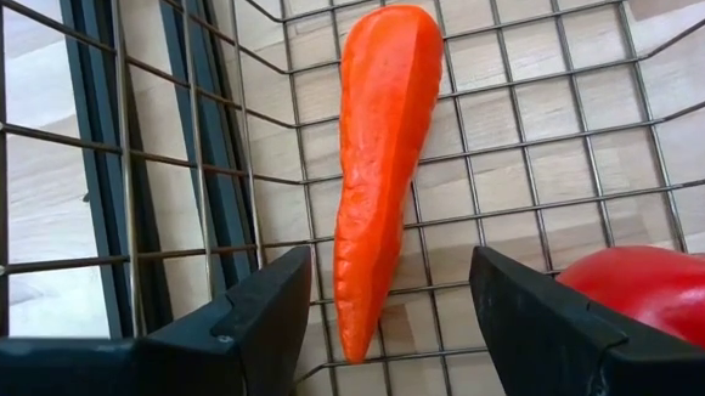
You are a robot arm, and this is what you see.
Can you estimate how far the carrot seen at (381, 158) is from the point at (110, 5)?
182 mm.

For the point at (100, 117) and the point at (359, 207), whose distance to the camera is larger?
The point at (100, 117).

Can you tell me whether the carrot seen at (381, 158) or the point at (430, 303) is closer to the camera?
The carrot seen at (381, 158).

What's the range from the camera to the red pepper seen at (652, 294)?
96 mm.

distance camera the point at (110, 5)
208 mm.

